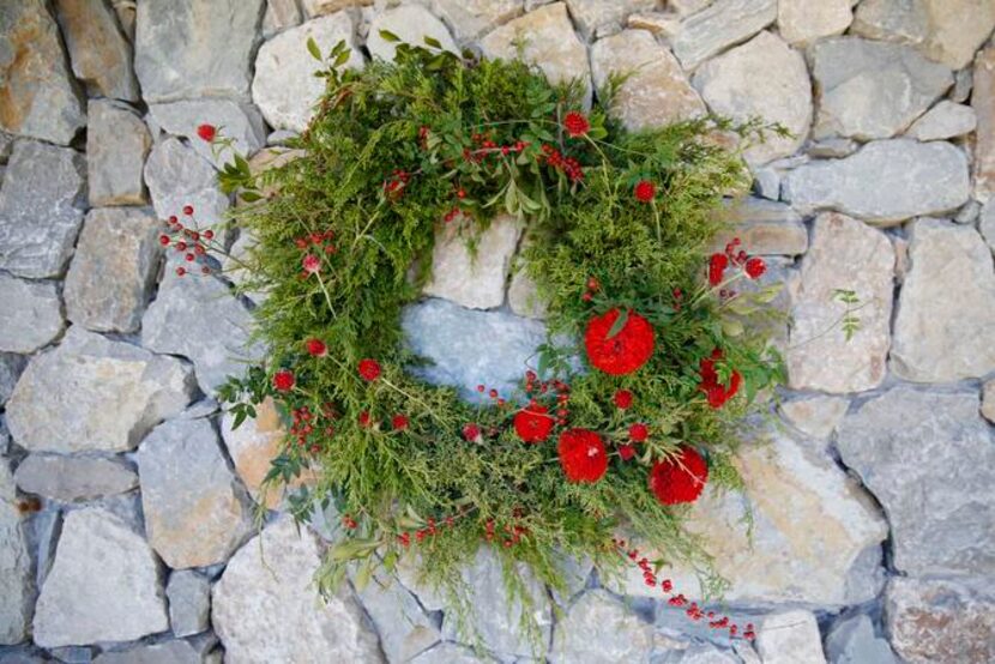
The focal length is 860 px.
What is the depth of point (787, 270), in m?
0.949
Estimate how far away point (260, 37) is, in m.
1.029
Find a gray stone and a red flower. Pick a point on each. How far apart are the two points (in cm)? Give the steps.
Gray stone: pixel (892, 177), depth: about 92.8 cm
Red flower: pixel (619, 344), depth: about 82.0 cm
Gap across the image: about 35.8 cm
Depth gap = 92.8 - 82.0 = 10.8 cm
Distance = sqrt(gap across the image^2 + depth gap^2) = sqrt(35.8^2 + 10.8^2) = 37.4 cm
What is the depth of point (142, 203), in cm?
107.4
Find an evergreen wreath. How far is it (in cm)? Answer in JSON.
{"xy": [590, 282], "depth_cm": 88.3}
